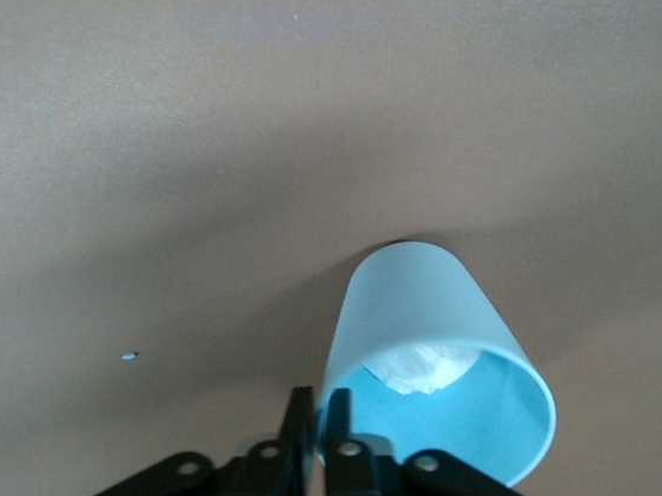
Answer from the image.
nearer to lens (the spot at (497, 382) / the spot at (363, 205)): the spot at (497, 382)
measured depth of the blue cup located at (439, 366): 18.8 cm
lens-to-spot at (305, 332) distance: 23.0 cm
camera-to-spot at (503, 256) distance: 20.3 cm
